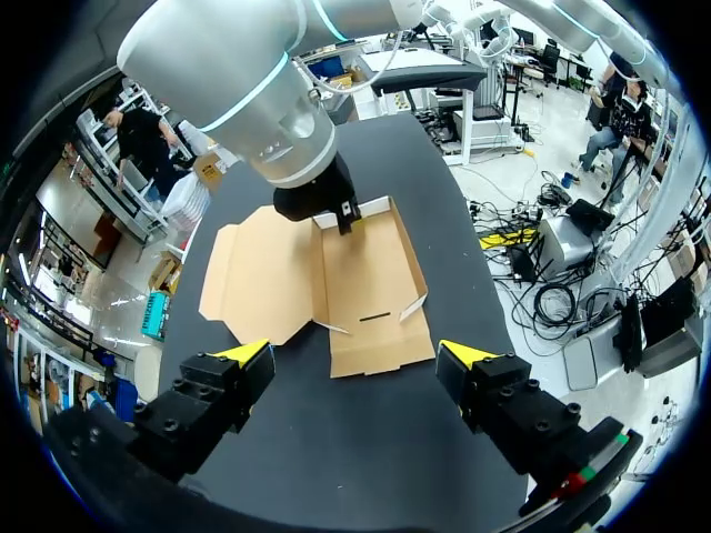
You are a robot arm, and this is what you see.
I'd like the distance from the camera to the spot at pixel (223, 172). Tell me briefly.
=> Roughly 65.4 inches from the viewpoint.
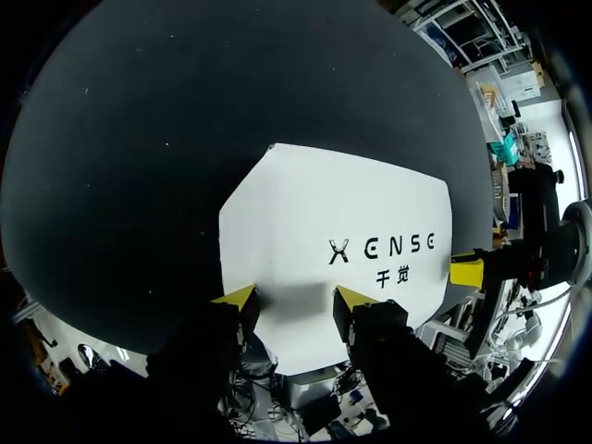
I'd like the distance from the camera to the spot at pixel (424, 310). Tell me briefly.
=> Roughly 5.9 inches from the viewpoint.
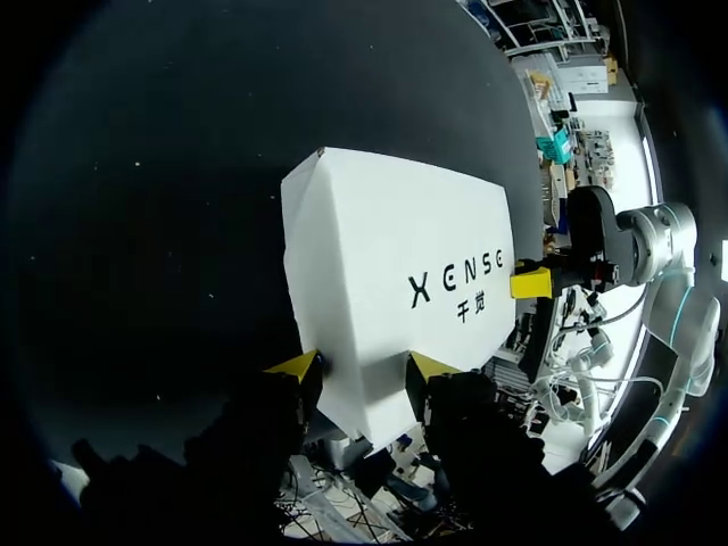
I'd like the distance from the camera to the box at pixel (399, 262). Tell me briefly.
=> Roughly 4.1 inches from the viewpoint.
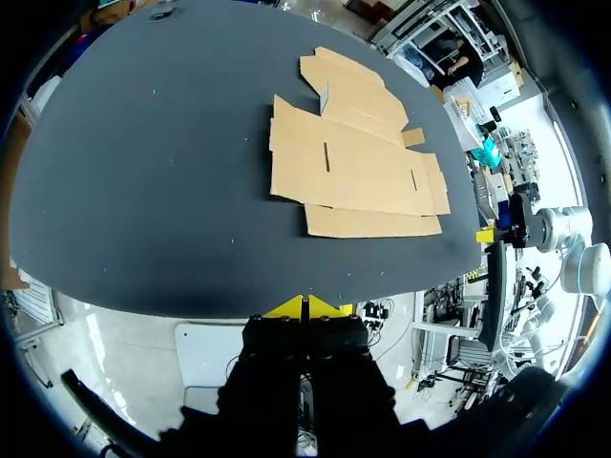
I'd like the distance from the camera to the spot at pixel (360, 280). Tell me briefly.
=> Roughly 9.4 inches from the viewpoint.
